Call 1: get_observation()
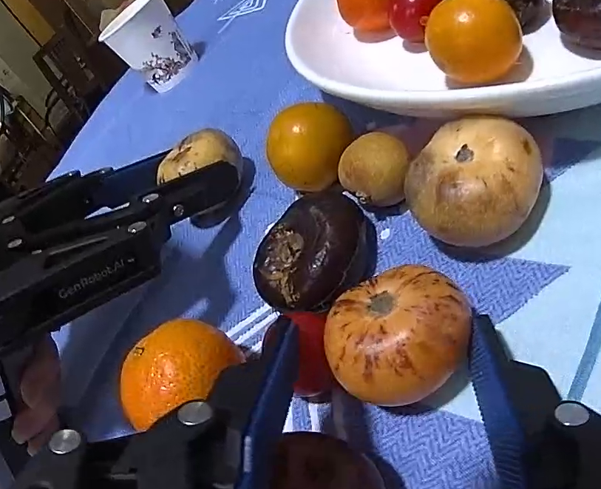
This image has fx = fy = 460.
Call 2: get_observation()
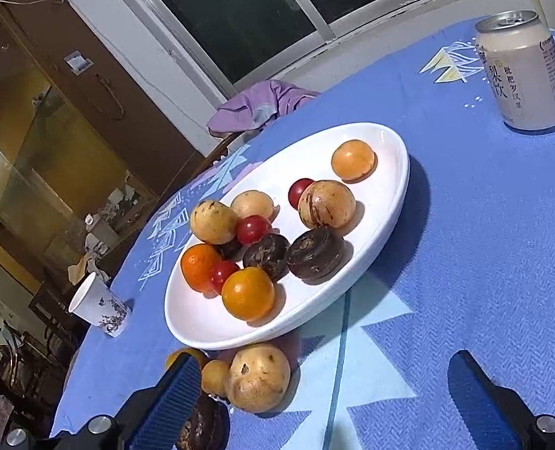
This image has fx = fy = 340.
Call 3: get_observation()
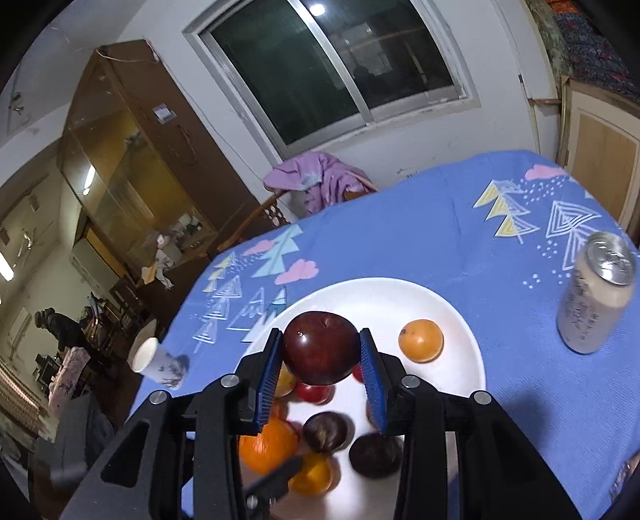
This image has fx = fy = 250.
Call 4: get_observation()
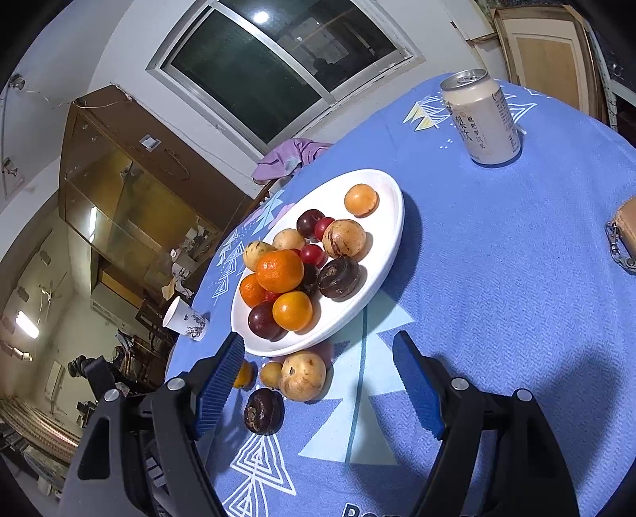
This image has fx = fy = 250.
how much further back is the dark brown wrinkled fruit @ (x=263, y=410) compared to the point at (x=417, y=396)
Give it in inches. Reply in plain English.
I'd say 4 inches.
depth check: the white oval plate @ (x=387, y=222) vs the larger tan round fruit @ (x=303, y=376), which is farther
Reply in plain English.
Farther: the white oval plate
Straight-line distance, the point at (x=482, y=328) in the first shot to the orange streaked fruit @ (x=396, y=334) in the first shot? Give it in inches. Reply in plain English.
I get 1 inch.
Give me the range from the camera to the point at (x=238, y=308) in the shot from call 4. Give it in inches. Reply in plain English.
Roughly 12 inches from the viewpoint.
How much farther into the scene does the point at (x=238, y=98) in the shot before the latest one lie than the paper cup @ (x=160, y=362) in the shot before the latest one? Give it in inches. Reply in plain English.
About 30 inches.
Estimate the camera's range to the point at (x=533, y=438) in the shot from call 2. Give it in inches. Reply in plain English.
Looks like 2 inches.
